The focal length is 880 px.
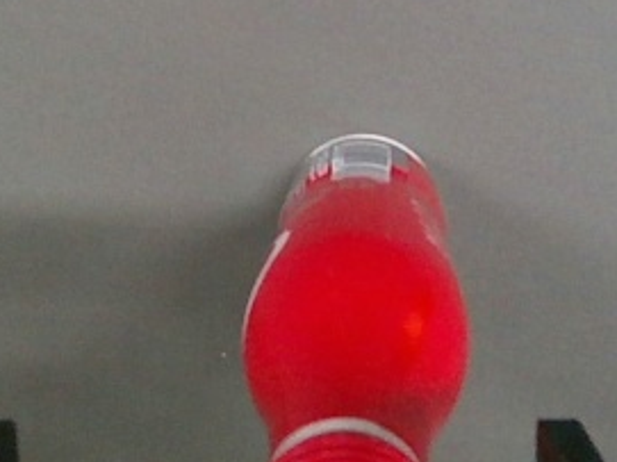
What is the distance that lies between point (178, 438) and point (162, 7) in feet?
0.520

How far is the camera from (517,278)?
0.311 metres

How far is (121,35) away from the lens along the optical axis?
0.292 meters

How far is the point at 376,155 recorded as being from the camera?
10.89 inches

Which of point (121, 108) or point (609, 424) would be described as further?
point (609, 424)

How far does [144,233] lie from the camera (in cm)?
31.3

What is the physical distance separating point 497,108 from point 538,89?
0.015 meters

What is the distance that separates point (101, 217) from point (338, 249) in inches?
5.97

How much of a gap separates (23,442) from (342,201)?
0.615ft

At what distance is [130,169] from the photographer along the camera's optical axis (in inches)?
12.04

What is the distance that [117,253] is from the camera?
316 millimetres

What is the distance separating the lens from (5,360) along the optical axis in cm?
33.1

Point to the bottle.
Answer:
(356, 342)

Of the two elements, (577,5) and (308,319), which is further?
(577,5)

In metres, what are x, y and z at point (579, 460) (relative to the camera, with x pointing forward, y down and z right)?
(0.123, 0.031, 0.037)

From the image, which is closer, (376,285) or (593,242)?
(376,285)

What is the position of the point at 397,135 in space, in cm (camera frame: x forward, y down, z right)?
(29.7, -3.3, 3.0)

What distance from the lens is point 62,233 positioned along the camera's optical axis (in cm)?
31.4
